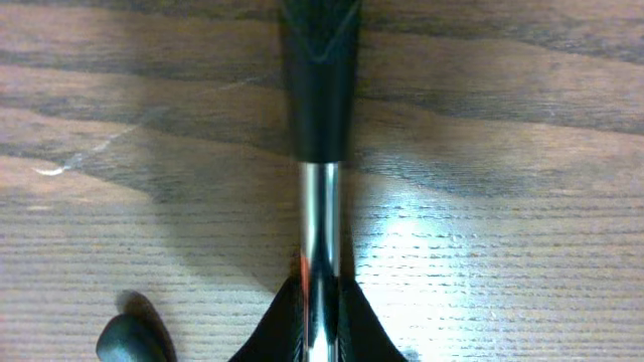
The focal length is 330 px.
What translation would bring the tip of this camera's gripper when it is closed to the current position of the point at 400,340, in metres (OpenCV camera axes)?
(0.026, 0.017, 0.009)

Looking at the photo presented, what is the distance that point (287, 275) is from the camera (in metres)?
0.094

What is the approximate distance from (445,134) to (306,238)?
0.140 ft

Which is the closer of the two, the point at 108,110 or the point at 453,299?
the point at 108,110

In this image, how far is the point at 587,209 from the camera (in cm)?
8.5

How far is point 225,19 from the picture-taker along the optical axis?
0.223ft

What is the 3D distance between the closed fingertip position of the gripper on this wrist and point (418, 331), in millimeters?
34

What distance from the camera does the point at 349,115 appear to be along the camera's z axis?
74 mm

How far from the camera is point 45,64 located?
0.235ft

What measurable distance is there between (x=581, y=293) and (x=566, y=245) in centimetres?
1.9

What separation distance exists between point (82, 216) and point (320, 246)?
0.211ft

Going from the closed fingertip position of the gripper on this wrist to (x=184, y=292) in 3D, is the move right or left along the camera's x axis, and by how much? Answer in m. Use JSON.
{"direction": "left", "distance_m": 0.040}

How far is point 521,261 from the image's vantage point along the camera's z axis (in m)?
0.092

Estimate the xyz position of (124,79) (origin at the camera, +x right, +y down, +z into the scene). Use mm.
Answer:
(-45, -23, 73)

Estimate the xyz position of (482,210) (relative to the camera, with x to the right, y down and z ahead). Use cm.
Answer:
(4.2, 0.8, 8.5)

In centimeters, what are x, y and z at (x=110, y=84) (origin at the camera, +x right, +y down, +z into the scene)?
(-4.8, -2.2, 7.3)

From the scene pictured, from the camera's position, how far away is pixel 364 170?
3.19 inches

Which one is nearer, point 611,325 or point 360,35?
point 360,35

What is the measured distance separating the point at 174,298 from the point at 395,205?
0.071 m

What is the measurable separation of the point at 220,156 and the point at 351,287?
0.154 feet

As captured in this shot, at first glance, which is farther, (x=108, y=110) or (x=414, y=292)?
(x=414, y=292)

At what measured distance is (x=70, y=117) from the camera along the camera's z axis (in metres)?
0.076

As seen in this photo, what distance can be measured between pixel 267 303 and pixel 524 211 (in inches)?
3.02

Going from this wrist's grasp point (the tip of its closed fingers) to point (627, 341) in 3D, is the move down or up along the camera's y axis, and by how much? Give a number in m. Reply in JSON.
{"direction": "down", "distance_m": 0.017}

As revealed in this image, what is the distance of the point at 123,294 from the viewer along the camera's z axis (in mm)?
97
